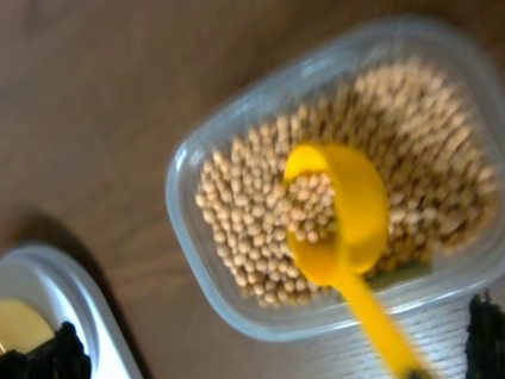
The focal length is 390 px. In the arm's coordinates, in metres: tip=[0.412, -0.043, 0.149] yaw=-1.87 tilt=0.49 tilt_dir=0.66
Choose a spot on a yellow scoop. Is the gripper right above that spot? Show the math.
Yellow scoop: pixel (334, 261)
Going straight down, the gripper lands at: (344, 259)
Error right in the image ≈ -0.005 m
Error up in the image ≈ -0.003 m
Image right, in the arm's axes = (cos(yaw), sin(yaw)) = (cos(-1.87), sin(-1.87)) = (-0.295, -0.956)
Image up, in the arm's axes = (-sin(yaw), cos(yaw)) = (0.956, -0.295)
Move = error right × image right + error up × image up = -0.005 × (-0.295, -0.956) + (-0.003) × (0.956, -0.295) = (-0.001, 0.006) m
New position = tip + move = (0.412, -0.043) + (-0.001, 0.006) = (0.411, -0.037) m
Length of the move = √((-0.001)² + 0.006²) = 0.006 m
Lined up (within 0.02 m)? 0.006 < 0.02, so yes
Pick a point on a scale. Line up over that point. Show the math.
Scale: pixel (37, 275)
Going straight down, the gripper lands at: (344, 259)
Error right in the image ≈ -0.261 m
Error up in the image ≈ -0.053 m
Image right, in the arm's axes = (cos(yaw), sin(yaw)) = (cos(-1.87), sin(-1.87)) = (-0.295, -0.956)
Image up, in the arm's axes = (-sin(yaw), cos(yaw)) = (0.956, -0.295)
Move = error right × image right + error up × image up = -0.261 × (-0.295, -0.956) + (-0.053) × (0.956, -0.295) = (0.026, 0.265) m
New position = tip + move = (0.412, -0.043) + (0.026, 0.265) = (0.438, 0.222) m
Length of the move = √(0.026² + 0.265²) = 0.266 m
Lined up already (within 0.02 m)? 0.266 ≥ 0.02, so no
